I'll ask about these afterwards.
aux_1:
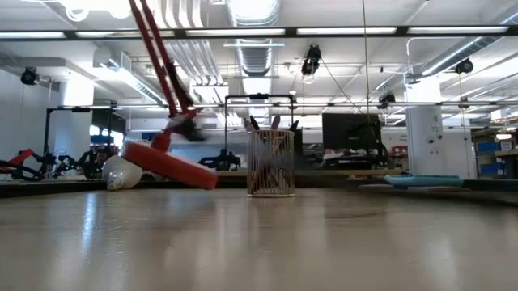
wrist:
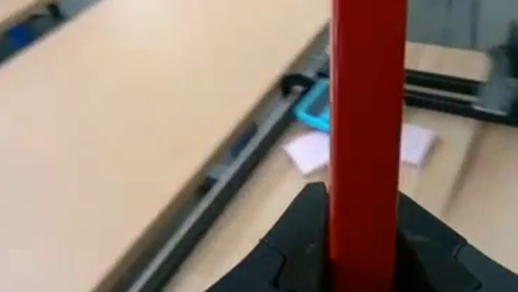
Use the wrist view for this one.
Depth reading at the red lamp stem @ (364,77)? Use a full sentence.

The distance from the camera to the red lamp stem @ (364,77) comes out to 0.067 meters.

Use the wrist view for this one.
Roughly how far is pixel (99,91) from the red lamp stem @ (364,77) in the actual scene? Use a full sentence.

The Euclidean distance from pixel (99,91) to the red lamp stem @ (364,77) measures 1.065 meters.

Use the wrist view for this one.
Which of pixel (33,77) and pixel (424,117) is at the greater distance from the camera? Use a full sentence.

Between pixel (424,117) and pixel (33,77), the one that lies farther from the camera is pixel (33,77).

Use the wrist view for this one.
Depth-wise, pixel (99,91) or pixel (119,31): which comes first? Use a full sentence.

Depth-wise, of pixel (99,91) and pixel (119,31), the nearer is pixel (99,91).

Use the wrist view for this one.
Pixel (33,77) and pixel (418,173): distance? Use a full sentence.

A straight line from pixel (33,77) to pixel (418,173) would be 0.968 meters long.

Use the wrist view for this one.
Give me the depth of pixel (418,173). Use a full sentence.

From where the picture was taken, pixel (418,173) is about 0.674 meters away.

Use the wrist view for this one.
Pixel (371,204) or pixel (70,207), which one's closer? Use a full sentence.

Between pixel (70,207) and pixel (371,204), the one more in the foreground is pixel (371,204).

